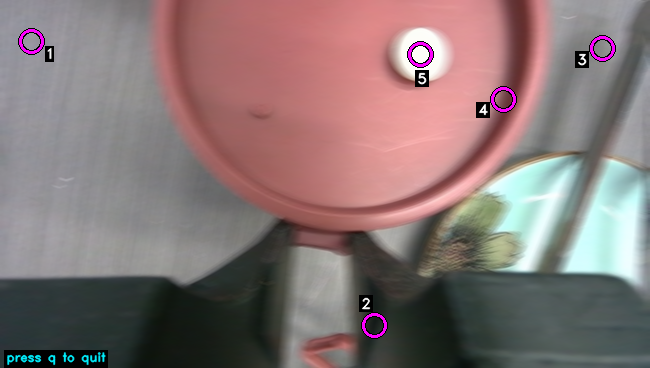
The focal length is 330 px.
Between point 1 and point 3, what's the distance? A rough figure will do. 38 cm
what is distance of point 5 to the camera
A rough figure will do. 12 cm
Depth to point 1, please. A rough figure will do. 21 cm
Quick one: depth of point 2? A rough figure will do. 6 cm
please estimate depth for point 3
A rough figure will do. 23 cm
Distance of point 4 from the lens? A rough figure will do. 13 cm
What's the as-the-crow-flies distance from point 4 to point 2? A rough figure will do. 10 cm
